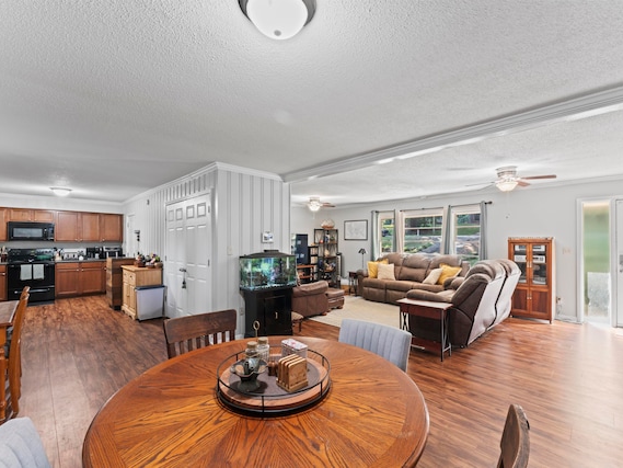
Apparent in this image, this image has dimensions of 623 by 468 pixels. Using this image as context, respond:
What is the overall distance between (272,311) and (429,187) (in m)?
4.02

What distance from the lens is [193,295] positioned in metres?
4.75

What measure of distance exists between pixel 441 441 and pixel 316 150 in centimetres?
300

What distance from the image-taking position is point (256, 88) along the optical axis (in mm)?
2153

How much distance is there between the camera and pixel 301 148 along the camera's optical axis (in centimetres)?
355

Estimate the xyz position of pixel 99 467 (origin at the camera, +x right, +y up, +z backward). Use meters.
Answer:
(-0.59, -0.65, -0.87)

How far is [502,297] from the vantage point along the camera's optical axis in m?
4.37

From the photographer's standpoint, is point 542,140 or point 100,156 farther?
point 100,156

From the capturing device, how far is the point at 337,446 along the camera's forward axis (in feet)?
3.11

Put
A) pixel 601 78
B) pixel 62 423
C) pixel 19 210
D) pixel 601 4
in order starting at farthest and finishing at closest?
pixel 19 210 > pixel 62 423 > pixel 601 78 > pixel 601 4

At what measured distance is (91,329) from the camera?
487 cm

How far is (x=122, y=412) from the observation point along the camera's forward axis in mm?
1152

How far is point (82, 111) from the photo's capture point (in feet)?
8.44

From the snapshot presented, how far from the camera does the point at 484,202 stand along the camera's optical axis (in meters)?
6.27

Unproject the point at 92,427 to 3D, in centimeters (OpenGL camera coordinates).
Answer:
(-74, -66, -106)

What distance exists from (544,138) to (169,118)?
3.72 m

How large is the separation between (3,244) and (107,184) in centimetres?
358

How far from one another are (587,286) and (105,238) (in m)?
10.5

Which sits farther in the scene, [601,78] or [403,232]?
[403,232]

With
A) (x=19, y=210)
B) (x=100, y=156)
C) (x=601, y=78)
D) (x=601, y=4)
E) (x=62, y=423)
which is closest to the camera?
(x=601, y=4)

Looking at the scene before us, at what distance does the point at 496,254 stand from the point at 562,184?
1686mm

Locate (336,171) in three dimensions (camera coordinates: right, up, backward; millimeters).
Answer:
(353, 854, -4171)

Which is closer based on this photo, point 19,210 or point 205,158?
point 205,158
